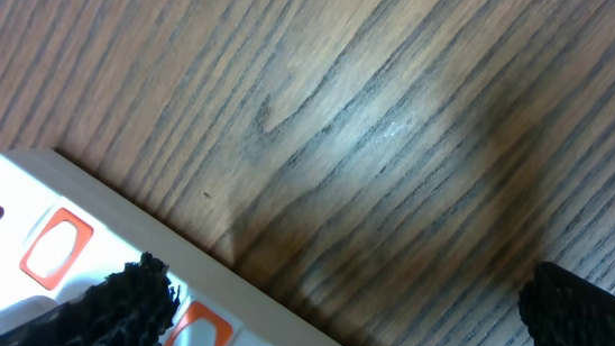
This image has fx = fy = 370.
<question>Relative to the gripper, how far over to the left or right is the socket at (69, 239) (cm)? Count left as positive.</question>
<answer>+8.9</answer>
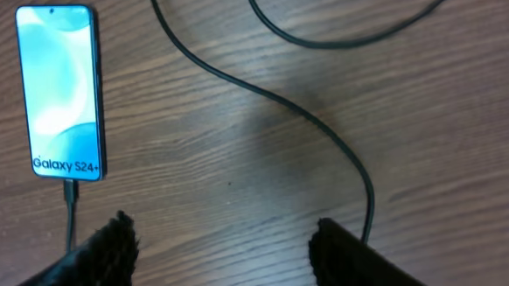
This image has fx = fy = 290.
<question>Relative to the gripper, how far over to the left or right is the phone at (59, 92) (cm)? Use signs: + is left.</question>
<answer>+15.5</answer>
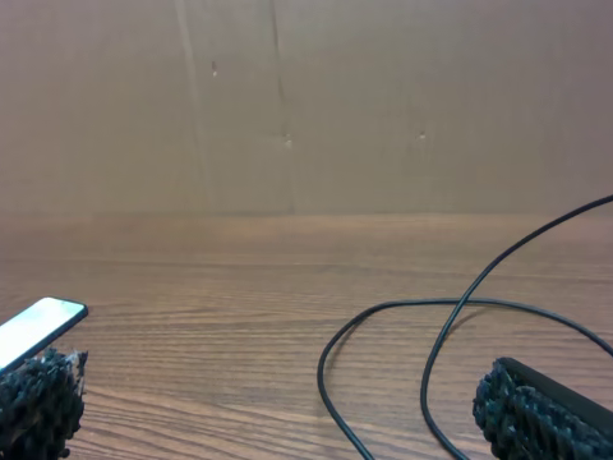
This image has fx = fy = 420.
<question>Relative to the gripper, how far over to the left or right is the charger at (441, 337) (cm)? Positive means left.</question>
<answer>-13.1</answer>
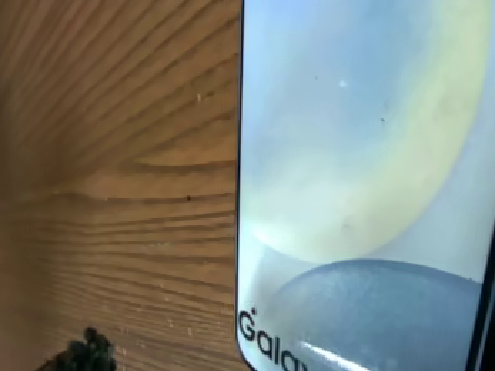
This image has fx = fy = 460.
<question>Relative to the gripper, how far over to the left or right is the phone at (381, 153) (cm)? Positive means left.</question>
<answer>-1.5</answer>
